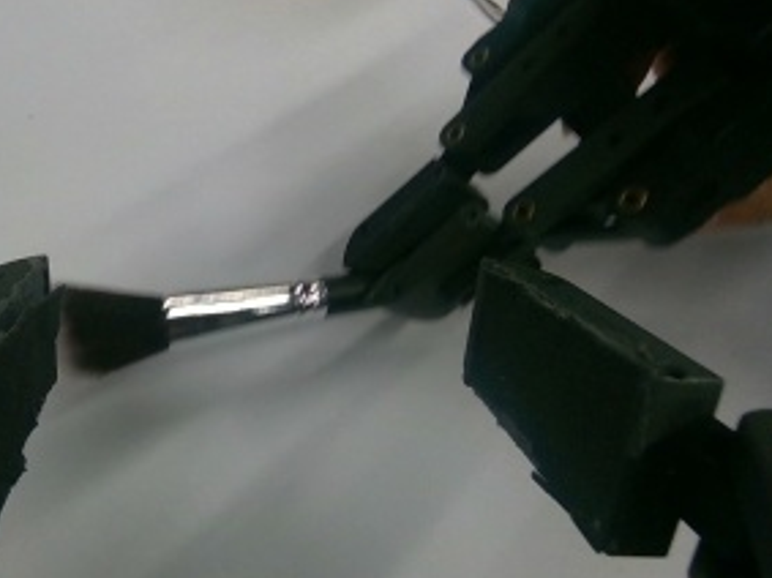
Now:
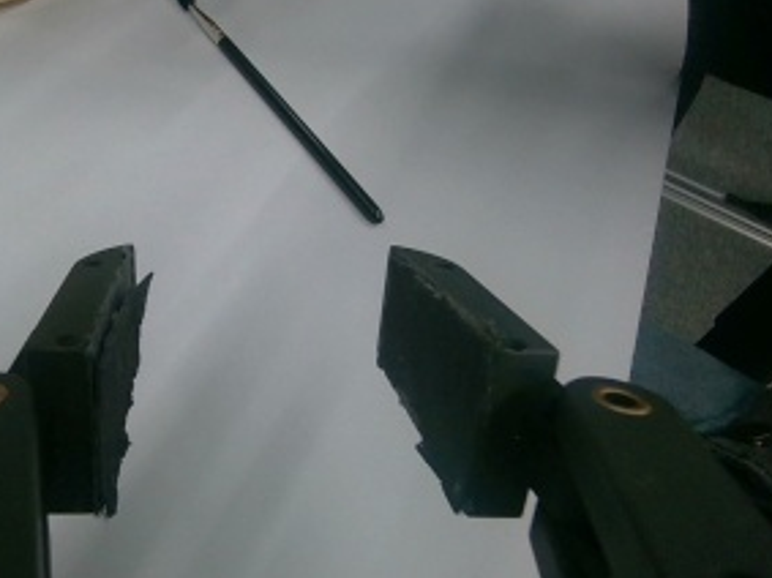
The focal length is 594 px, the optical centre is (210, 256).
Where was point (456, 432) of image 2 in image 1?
on the gripper
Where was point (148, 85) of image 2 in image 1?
[435, 47]
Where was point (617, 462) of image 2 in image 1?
on the gripper
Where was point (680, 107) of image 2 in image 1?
out of view
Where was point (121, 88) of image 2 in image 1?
[412, 46]
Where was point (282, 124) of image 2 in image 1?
hidden
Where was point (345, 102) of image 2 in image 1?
hidden
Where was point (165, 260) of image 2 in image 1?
hidden
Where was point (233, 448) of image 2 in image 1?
hidden
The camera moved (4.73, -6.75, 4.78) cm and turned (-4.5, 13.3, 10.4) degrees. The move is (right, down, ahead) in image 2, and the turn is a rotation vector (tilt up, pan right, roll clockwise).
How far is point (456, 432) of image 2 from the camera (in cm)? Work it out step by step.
Same point in image 1: it moves with the camera, so can't triangulate
Depth ≈ 7.8 cm
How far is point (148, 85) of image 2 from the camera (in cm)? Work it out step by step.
Same point in image 1: (435, 47)
Lens distortion: small
Without the rotation = (435, 47) rotated by (4.5, -13.3, -10.4) degrees = (249, -19)
Shift in y = -19 − 85 = -104 px
Pixels from centre = -19 − 256 = -275 px
Depth = (focal length × move down − pixels from centre × move ahead) / shift = (594 × (-6.75) − (-275) × 4.78) / (-104) = (-4009.5 − (-1314.5)) / (-104) = -2695 / (-104) = 25.9 cm
